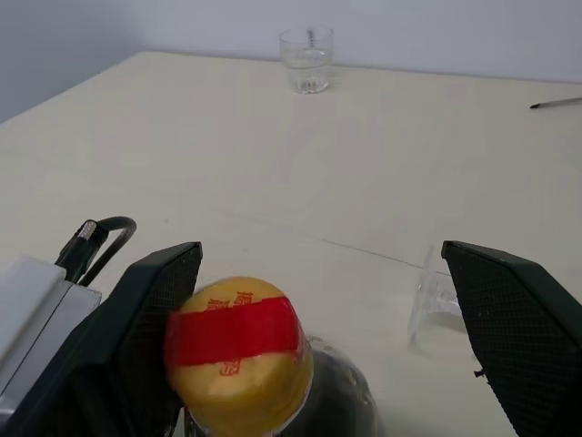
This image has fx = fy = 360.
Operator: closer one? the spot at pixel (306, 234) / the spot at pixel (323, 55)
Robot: The spot at pixel (306, 234).
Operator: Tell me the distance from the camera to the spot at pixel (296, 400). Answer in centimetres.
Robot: 7.2 centimeters.
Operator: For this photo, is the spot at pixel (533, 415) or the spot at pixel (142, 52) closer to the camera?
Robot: The spot at pixel (533, 415).
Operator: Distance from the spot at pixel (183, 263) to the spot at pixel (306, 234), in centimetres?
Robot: 26.3 centimeters.
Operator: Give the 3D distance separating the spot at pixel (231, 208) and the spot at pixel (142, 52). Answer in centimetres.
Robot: 60.5 centimeters.
